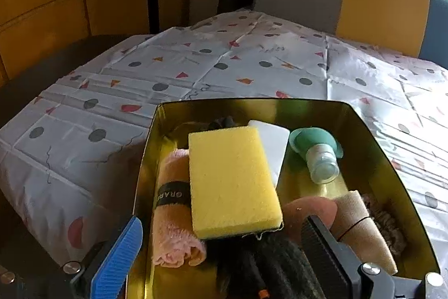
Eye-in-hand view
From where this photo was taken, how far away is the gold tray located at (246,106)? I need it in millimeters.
It's 329 mm away.
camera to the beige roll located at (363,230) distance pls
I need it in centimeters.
19.9 cm or so.
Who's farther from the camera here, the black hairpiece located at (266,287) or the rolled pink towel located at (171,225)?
The rolled pink towel is further.
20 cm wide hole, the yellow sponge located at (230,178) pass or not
Yes
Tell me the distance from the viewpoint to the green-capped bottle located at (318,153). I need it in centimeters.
About 26.7 cm from the camera.
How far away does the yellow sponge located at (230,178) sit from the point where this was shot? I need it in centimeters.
Depth: 20.3 cm.
